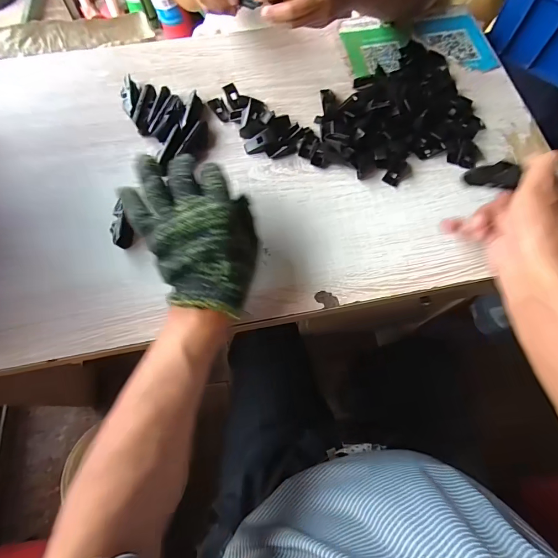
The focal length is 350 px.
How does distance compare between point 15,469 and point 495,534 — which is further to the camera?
point 15,469

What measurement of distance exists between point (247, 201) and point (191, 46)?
1.031 ft

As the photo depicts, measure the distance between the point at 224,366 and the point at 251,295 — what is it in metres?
0.413

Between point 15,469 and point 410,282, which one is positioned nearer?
point 410,282

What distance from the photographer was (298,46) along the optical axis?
1.720 ft

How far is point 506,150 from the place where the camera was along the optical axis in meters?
0.460

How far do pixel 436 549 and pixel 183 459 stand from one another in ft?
0.662

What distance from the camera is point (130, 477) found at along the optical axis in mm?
272

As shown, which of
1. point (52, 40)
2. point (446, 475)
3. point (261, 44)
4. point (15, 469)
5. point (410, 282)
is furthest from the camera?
point (15, 469)

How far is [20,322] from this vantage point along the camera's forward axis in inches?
17.20

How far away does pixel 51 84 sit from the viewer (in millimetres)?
497

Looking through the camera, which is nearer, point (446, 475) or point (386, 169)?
point (446, 475)

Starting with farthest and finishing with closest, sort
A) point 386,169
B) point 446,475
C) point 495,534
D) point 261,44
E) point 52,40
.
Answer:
1. point 52,40
2. point 261,44
3. point 386,169
4. point 446,475
5. point 495,534

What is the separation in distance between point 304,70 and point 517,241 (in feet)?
1.244

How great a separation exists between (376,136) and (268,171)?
146mm

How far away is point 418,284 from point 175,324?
0.868ft

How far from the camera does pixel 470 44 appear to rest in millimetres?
529

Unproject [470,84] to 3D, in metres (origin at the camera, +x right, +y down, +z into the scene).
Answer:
(0.274, -0.278, 0.497)

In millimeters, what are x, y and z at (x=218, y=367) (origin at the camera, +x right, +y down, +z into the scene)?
(-132, 193, 756)

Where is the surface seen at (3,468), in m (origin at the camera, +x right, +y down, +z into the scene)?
(-0.756, 0.521, 0.954)

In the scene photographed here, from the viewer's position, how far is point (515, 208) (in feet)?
1.058

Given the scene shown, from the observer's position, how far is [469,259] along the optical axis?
1.304 feet

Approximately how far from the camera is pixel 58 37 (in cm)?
73.2
